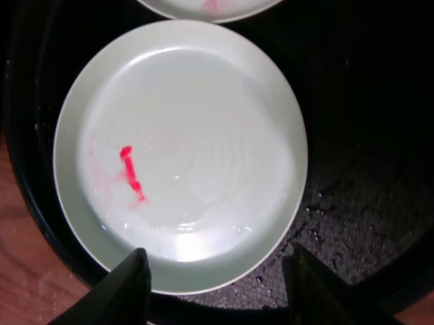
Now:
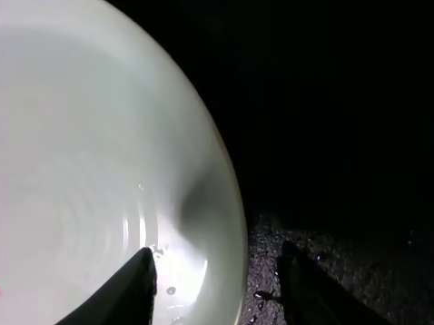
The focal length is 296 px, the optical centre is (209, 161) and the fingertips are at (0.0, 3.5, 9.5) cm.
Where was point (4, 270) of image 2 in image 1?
[154, 186]
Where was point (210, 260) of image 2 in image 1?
[283, 181]
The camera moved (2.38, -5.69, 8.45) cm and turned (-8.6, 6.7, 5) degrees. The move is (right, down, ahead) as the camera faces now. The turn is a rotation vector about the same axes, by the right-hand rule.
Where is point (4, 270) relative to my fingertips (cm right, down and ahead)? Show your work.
In image 1: (154, 186)
Lens distortion: small
With the camera's turn undone = (154, 186) rotated by (8.6, -6.7, -5) degrees = (118, 148)
Disparity in y = 148 - 270 = -122 px
Pixels from centre = 148 - 161 = -13 px
Depth = (focal length * move down - pixels from centre * move ahead) / disparity = (296 * (-5.69) - (-13) * 8.45) / (-122) = (-1684.24 - (-109.85)) / (-122) = -1574.39 / (-122) = 12.9 cm
Right of the camera ≈ -9.1 cm
Down from the camera ≈ 4.8 cm
From the fingertips = (right, down, depth) - fingertips = (-9.1, 4.8, 12.9) - (0.0, 3.5, 9.5) = (-9.1, 1.3, 3.4) cm
Between the fingers? no
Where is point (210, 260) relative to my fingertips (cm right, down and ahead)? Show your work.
In image 1: (283, 181)
Lens distortion: small
With the camera's turn undone = (283, 181) rotated by (8.6, -6.7, -5) degrees = (247, 132)
Disparity in y = 132 - 260 = -128 px
Pixels from centre = 132 - 161 = -29 px
Depth = (focal length * move down - pixels from centre * move ahead) / disparity = (296 * (-5.69) - (-29) * 8.45) / (-128) = (-1684.24 - (-245.05)) / (-128) = -1439.19 / (-128) = 11.2 cm
Right of the camera = (x - centre x) * depth / focal length = (210 - 209) * 11.2 / 296 = 0.0 cm
Down from the camera = (y - centre y) * depth / focal length = (260 - 161) * 11.2 / 296 = 3.7 cm
From the fingertips = (right, down, depth) - fingertips = (0.0, 3.7, 11.2) - (0.0, 3.5, 9.5) = (0.0, 0.2, 1.7) cm
Between the fingers? maybe
